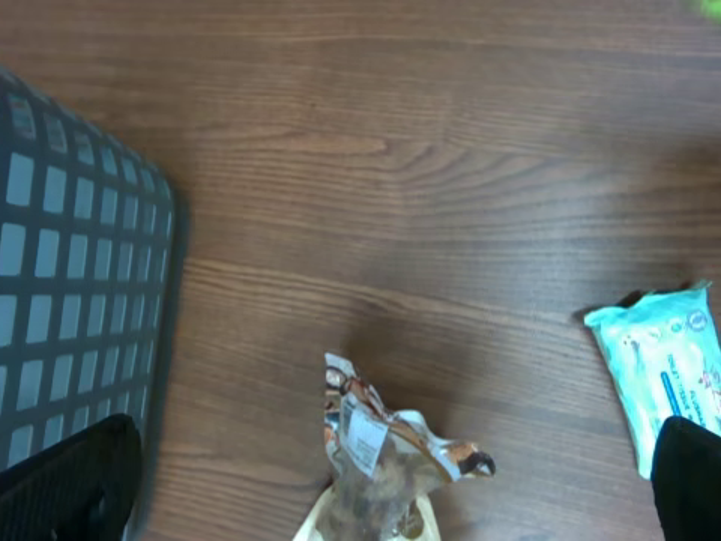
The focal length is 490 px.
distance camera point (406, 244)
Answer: 39.3cm
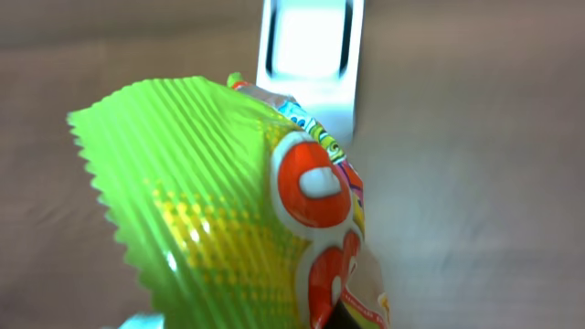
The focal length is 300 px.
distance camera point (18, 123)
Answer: 43.1cm
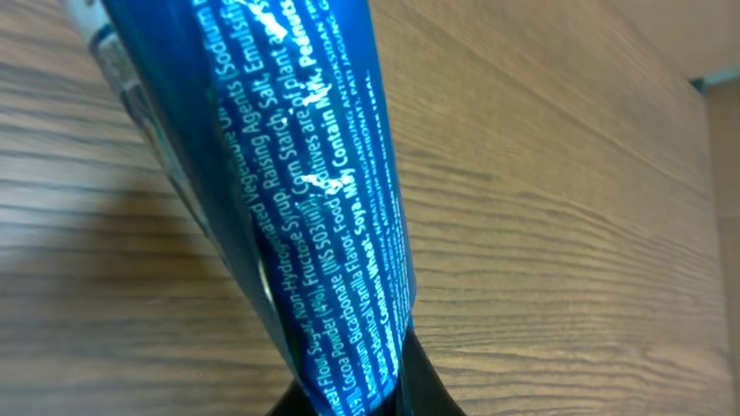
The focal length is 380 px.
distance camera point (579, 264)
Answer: 31.4cm
